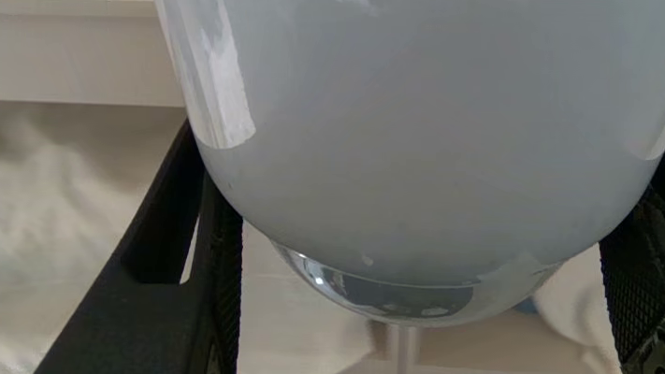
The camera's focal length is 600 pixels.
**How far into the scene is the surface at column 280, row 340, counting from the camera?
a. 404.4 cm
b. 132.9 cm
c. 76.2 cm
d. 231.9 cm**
c. 76.2 cm

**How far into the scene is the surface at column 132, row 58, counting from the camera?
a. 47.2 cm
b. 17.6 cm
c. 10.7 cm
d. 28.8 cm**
a. 47.2 cm

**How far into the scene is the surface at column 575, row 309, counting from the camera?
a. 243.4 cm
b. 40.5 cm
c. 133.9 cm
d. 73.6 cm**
d. 73.6 cm

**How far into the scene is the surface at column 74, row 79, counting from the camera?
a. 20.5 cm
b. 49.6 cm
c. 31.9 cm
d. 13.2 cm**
b. 49.6 cm

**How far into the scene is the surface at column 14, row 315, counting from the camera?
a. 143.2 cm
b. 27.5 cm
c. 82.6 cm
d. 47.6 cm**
c. 82.6 cm

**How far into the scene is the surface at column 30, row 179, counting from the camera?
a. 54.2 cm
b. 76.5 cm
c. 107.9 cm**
b. 76.5 cm

